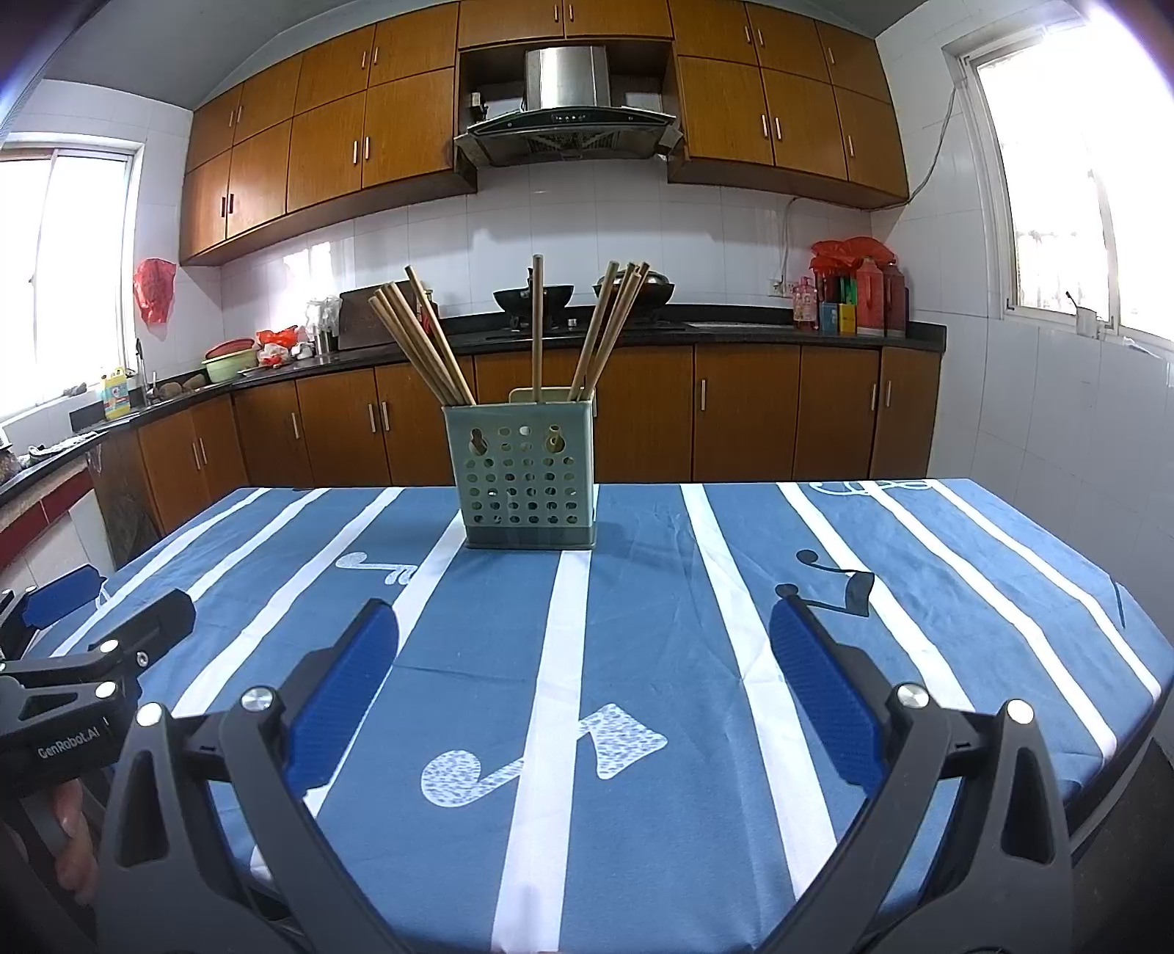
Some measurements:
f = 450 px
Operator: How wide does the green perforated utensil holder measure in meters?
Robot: 0.128 m
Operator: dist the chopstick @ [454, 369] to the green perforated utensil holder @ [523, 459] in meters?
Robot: 0.099 m
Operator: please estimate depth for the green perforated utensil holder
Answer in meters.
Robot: 0.394 m
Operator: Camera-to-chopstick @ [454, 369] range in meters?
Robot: 0.358 m
